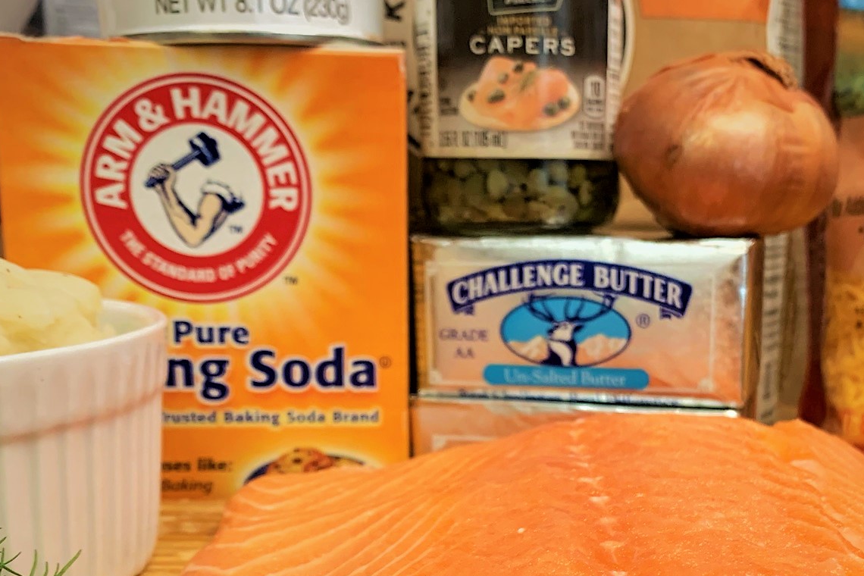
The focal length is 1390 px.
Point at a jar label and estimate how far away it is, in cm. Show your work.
Pixel: (518, 63)
Endpoints: (416, 54), (621, 70)
Size in pixels = √((621 - 416)² + (70 - 54)²) = 206 px
Actual size ≈ 4.7 cm
Distance from the camera = focal length · actual size / size in pixels = 1390 · 4.7 / 206 = 31.7 cm
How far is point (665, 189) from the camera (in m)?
0.323
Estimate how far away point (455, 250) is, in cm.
32.8
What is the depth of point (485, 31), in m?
0.317
